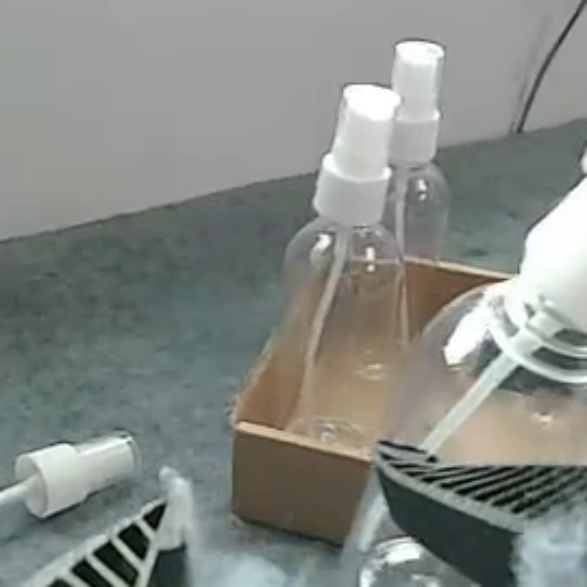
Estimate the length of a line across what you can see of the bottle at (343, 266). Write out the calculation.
Physical size ≈ 4.1 cm
Opposite edges: (285, 263), (402, 269)
Size in pixels = √((402 − 285)² + (269 − 263)²) = 117 px
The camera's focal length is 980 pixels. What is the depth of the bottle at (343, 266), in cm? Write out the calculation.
Distance = focal length × physical size ÷ size in pixels = 980 × 4.1 ÷ 117 = 34.3 cm
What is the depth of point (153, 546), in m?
0.12
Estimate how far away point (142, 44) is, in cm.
51.8
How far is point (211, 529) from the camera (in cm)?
34.5
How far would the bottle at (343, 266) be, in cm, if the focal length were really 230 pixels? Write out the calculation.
Distance = focal length × physical size ÷ size in pixels = 230 × 4.1 ÷ 117 = 8.1 cm
